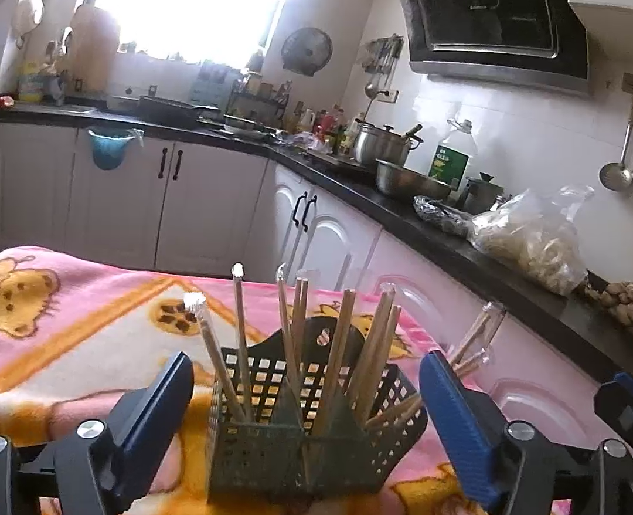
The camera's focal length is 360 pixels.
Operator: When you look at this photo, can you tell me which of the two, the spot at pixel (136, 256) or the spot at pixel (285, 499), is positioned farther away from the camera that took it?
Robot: The spot at pixel (136, 256)
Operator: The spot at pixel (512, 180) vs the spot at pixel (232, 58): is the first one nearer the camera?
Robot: Yes
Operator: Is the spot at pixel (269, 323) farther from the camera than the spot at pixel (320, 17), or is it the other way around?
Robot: The spot at pixel (320, 17)
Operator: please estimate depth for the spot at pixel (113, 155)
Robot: 45.1 inches
